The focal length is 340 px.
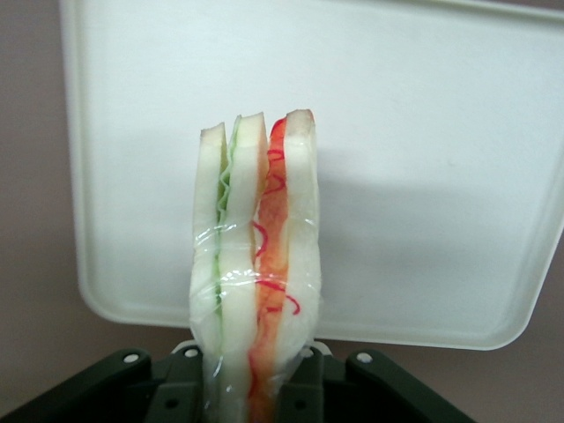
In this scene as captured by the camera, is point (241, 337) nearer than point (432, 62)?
Yes

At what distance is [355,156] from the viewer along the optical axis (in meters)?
0.26

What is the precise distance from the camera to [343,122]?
0.25 metres

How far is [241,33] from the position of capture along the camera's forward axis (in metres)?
0.23

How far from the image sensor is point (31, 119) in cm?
24.5

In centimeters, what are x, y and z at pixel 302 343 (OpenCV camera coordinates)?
(0.6, 3.9, 10.5)

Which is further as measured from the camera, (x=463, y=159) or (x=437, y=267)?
(x=437, y=267)

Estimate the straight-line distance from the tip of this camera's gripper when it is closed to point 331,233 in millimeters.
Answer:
127

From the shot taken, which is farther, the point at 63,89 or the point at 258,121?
the point at 63,89

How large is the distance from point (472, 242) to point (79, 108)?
1.047 ft

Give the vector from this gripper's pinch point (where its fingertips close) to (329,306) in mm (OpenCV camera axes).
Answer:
(50, 25, 129)

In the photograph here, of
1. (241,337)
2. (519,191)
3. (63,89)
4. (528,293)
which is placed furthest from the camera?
(528,293)

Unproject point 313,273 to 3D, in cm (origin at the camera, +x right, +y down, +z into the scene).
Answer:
(1.0, 1.9, 11.3)

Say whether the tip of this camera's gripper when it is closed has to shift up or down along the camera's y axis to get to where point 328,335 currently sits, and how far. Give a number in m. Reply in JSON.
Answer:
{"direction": "down", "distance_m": 0.052}

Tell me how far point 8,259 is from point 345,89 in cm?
29.6

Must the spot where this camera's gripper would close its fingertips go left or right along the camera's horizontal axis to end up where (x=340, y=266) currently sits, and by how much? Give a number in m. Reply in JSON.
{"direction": "right", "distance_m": 0.059}

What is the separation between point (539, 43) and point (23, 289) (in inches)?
17.24

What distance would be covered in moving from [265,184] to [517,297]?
281 mm

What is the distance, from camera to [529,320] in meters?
0.30

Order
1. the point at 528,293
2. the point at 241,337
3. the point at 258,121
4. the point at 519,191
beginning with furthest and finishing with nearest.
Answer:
the point at 528,293, the point at 519,191, the point at 258,121, the point at 241,337

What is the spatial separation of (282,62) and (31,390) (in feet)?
1.18

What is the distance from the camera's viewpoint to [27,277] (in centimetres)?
27.9

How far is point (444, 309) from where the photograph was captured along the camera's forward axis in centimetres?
29.7

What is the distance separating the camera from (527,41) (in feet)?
0.78

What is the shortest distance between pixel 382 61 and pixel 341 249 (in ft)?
0.47

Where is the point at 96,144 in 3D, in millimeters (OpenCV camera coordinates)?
(-137, -52, 249)

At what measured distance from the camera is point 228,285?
0.355ft
